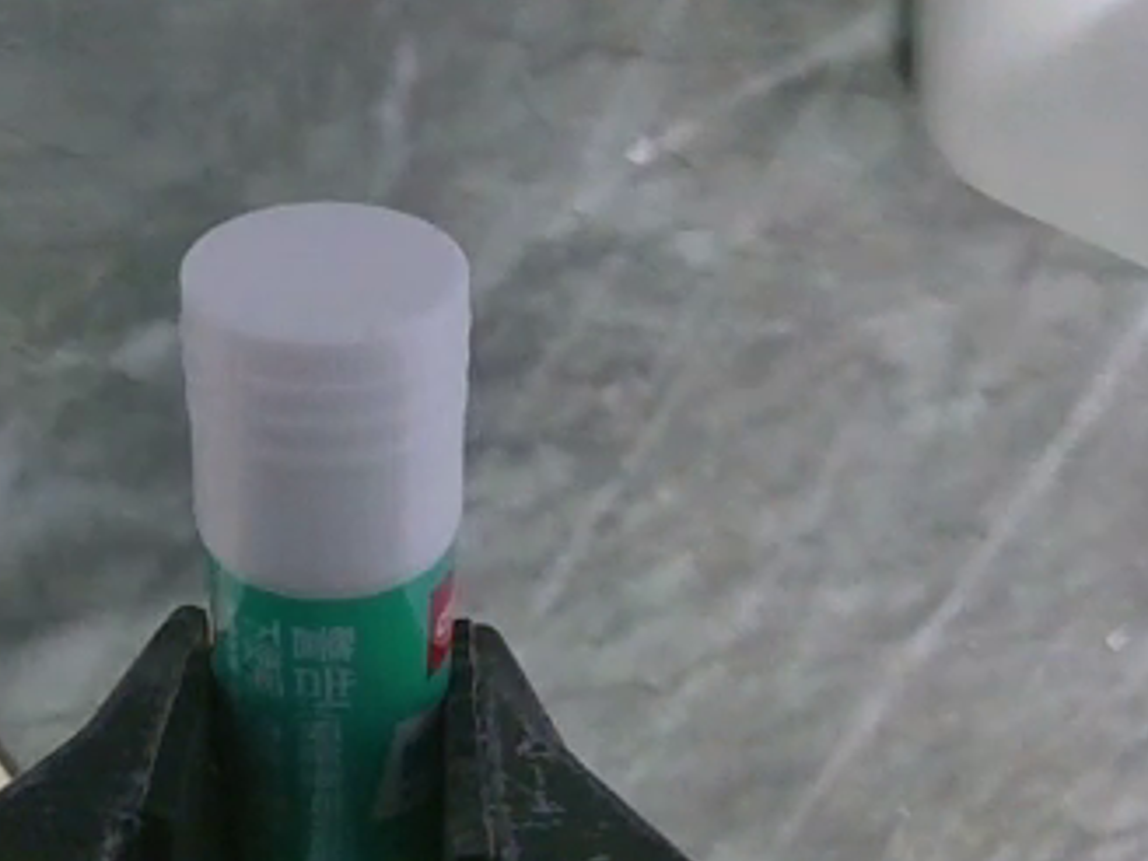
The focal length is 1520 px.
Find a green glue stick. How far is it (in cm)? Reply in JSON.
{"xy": [323, 281], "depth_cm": 9.9}
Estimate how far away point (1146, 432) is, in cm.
23.2
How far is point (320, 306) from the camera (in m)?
0.098
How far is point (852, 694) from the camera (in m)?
0.227
